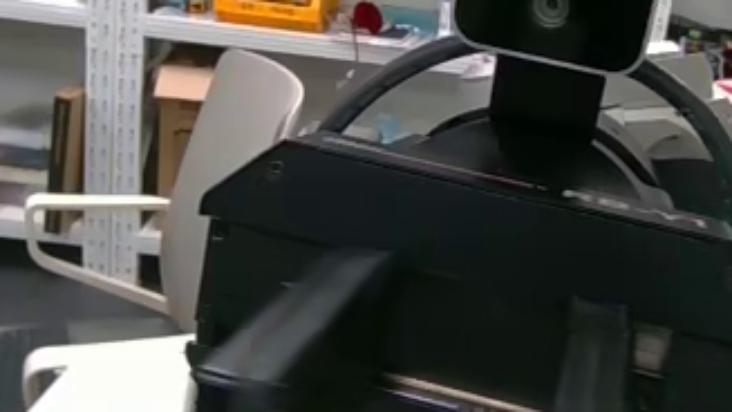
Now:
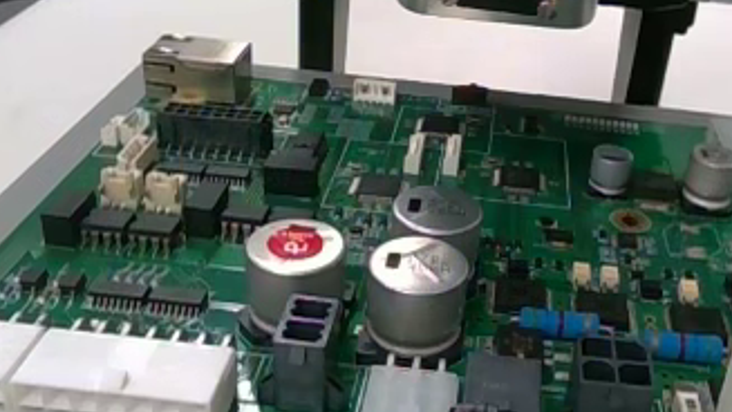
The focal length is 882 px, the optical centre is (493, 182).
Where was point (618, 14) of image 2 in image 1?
out of view
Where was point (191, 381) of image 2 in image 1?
out of view
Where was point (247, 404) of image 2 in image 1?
out of view
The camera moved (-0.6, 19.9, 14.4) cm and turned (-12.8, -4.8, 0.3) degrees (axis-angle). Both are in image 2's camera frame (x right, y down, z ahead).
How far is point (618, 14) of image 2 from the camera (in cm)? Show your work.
In image 1: out of view, so can't triangulate
Estimated depth: about 78.0 cm
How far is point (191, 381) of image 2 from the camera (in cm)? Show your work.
In image 1: out of view, so can't triangulate
Estimated depth: about 13.6 cm
